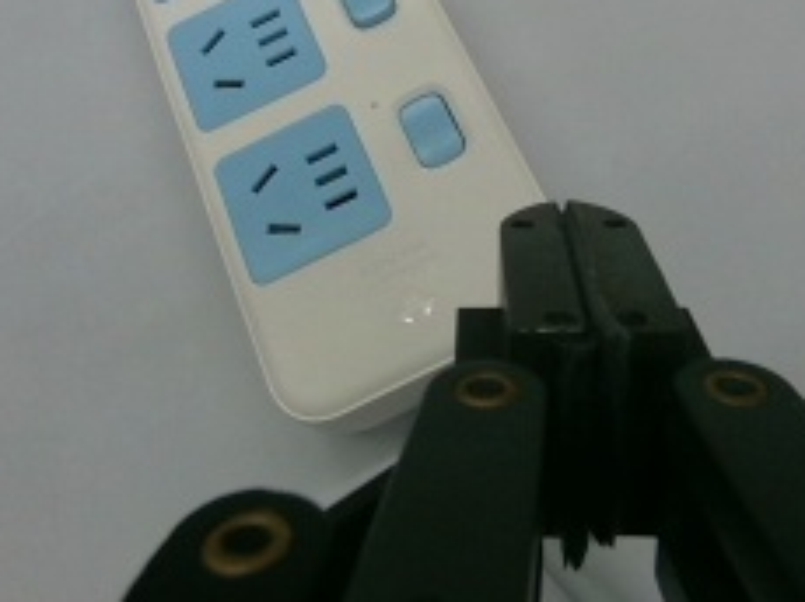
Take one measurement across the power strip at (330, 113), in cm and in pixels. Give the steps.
Real size ~ 6.9 cm
Edge pixels: (197, 176), (463, 51)
Size in pixels = sqrt((463 - 197)**2 + (176 - 51)**2) = 294 px
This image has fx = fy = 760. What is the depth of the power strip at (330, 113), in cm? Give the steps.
Distance from the camera = focal length * real size / size in pixels = 760 * 6.9 / 294 = 17.8 cm
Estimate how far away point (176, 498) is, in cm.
18.1
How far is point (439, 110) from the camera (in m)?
0.175
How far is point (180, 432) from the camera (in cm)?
18.7
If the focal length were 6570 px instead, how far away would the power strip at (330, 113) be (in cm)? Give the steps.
Distance from the camera = focal length * real size / size in pixels = 6570 * 6.9 / 294 = 154.2 cm
